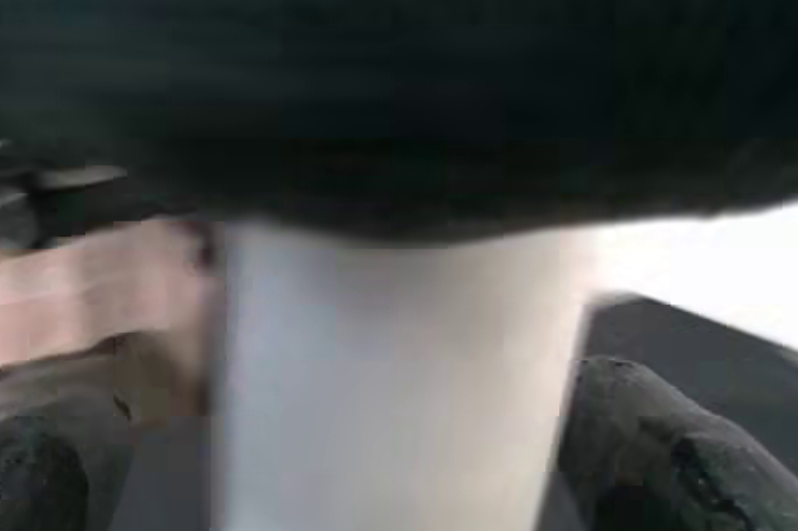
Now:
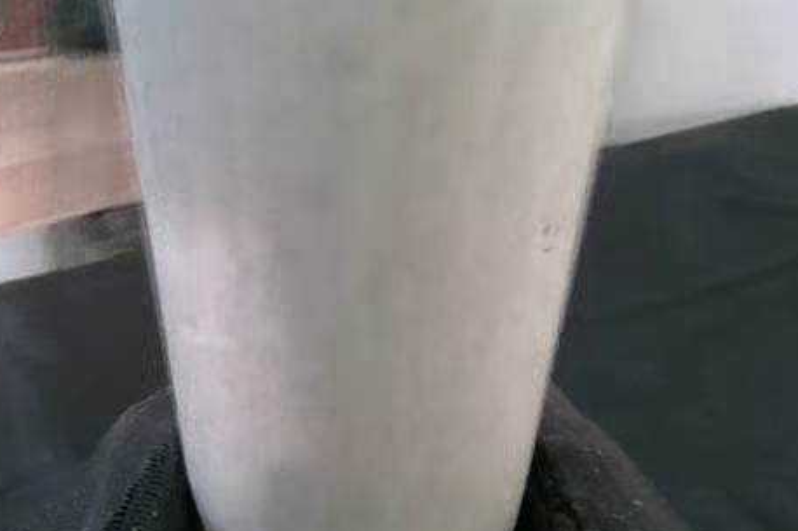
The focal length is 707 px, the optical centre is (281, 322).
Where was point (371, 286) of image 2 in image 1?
out of view
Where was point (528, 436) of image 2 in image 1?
on the gripper
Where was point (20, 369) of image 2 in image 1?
out of view
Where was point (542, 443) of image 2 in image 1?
on the gripper
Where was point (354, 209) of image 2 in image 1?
out of view
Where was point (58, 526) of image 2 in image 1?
on the gripper
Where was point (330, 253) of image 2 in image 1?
out of view
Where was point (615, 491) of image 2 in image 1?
on the gripper
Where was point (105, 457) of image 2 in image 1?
on the gripper
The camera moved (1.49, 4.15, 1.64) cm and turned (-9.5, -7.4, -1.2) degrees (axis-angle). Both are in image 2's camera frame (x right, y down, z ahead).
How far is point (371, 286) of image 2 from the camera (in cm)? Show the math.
In image 1: out of view, so can't triangulate
Depth ≈ 5.3 cm
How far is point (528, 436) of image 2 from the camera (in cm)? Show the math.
In image 1: it moves with the camera, so can't triangulate
Depth ≈ 6.3 cm
